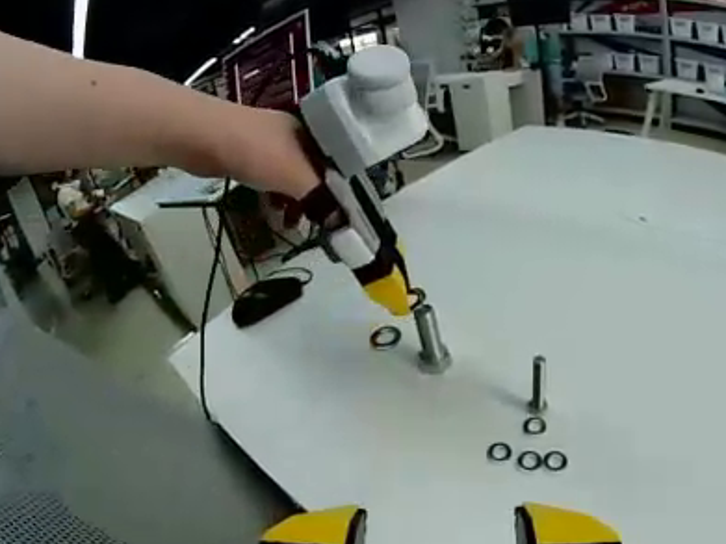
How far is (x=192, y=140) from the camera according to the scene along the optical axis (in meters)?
0.228

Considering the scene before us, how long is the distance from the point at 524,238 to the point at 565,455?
348mm

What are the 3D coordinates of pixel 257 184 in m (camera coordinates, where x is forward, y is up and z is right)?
(0.255, 0.060, -0.072)

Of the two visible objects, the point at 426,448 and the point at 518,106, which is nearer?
the point at 426,448

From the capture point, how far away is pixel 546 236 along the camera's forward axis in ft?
1.683

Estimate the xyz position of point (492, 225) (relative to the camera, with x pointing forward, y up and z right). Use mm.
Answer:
(582, 76, 197)

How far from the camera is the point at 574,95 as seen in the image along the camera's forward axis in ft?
11.515

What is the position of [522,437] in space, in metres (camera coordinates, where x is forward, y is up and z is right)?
(0.268, -0.127, 0.123)

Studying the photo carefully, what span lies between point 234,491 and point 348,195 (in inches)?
10.83

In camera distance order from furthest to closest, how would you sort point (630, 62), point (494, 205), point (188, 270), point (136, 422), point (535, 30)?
point (630, 62) > point (535, 30) > point (188, 270) > point (494, 205) > point (136, 422)

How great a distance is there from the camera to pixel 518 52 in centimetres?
328.9

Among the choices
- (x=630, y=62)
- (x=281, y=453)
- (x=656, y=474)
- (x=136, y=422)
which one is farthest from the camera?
(x=630, y=62)

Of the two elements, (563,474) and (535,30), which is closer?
(563,474)

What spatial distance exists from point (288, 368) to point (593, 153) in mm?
825

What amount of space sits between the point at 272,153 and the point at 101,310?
12.228ft

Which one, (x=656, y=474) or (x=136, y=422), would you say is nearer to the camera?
(x=656, y=474)

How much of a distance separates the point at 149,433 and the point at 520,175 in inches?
30.96

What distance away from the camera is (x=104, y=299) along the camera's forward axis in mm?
3274

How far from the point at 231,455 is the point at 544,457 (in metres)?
0.295

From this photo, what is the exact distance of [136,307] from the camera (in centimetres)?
277.3

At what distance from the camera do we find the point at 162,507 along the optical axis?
308mm

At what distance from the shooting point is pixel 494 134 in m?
3.136

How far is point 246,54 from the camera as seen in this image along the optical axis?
2.574 ft
